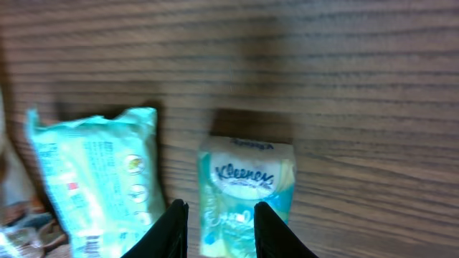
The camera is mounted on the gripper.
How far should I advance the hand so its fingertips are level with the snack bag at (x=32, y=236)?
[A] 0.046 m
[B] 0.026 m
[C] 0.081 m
[A]
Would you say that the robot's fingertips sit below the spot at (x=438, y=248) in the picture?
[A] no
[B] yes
[A]
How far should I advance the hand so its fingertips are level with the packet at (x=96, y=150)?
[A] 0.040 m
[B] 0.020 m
[A]
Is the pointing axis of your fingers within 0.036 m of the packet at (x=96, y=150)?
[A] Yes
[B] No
[B]
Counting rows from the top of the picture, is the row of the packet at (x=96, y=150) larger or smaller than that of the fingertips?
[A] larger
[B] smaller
[B]
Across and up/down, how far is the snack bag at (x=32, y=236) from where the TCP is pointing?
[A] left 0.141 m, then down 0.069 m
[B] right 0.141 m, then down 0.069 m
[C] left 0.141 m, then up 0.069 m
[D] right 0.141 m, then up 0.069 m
[A]
